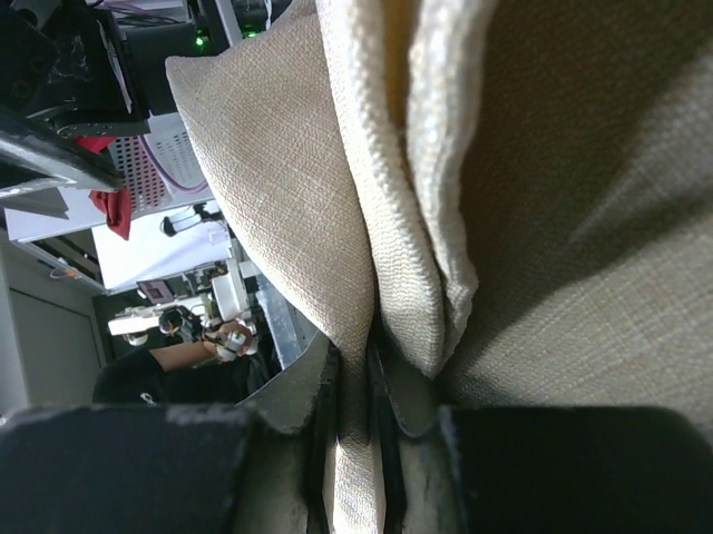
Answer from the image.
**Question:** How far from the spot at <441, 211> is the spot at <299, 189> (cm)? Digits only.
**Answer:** 4.8

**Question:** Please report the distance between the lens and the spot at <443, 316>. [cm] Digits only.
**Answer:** 9.2

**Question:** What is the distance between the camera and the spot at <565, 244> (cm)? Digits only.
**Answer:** 6.6

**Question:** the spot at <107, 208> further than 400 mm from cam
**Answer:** yes

